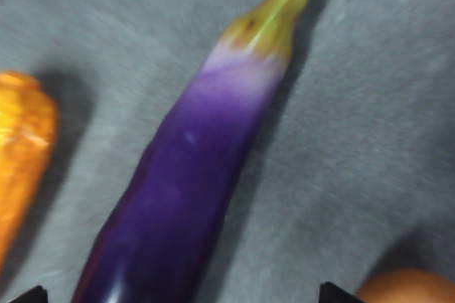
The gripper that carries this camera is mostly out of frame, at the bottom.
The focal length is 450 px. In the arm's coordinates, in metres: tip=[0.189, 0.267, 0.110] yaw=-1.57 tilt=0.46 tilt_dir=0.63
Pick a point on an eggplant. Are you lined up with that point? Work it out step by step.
Eggplant: at (153, 246)
Going straight down, the gripper lands at: (239, 253)
Gap right in the picture ≈ -0.025 m
Gap up in the picture ≈ 0.008 m
Picture right, in the arm's axes = (cos(yaw), sin(yaw)) = (cos(-1.57), sin(-1.57)) = (0.001, -1.000)
Picture up, in the arm's axes = (-sin(yaw), cos(yaw)) = (1.000, 0.001)
Move = gap right × picture right + gap up × picture up = -0.025 × (0.001, -1.000) + 0.008 × (1.000, 0.001) = (0.008, 0.025) m
Goal = tip + move = (0.189, 0.267) + (0.008, 0.025) = (0.197, 0.292) m
Length of the move = √(0.008² + 0.025²) = 0.026 m
Lined up (within 0.02 m)? 0.026 ≥ 0.02, so no
